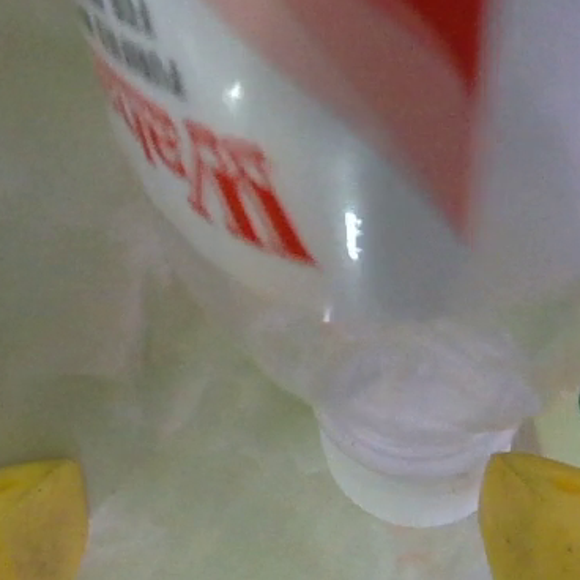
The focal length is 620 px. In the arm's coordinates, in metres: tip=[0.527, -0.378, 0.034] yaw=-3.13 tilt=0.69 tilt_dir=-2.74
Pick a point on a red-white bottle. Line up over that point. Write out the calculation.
Red-white bottle: pixel (396, 111)
Where the gripper would land: (237, 415)
Gap right in the picture ≈ 0.010 m
Gap up in the picture ≈ 0.051 m
Picture right, in the arm's axes = (cos(yaw), sin(yaw)) = (cos(-3.13), sin(-3.13)) = (-1.000, -0.012)
Picture up, in the arm's axes = (-sin(yaw), cos(yaw)) = (0.012, -1.000)
Move = gap right · picture right + gap up · picture up = 0.010 · (-1.000, -0.012) + 0.051 · (0.012, -1.000) = (-0.009, -0.051) m
Target = tip + move = (0.527, -0.378) + (-0.009, -0.051) = (0.518, -0.429) m
Distance to move = √((-0.009)² + (-0.051)²) = 0.052 m
Lined up already (within 0.02 m)? 0.052 ≥ 0.02, so no
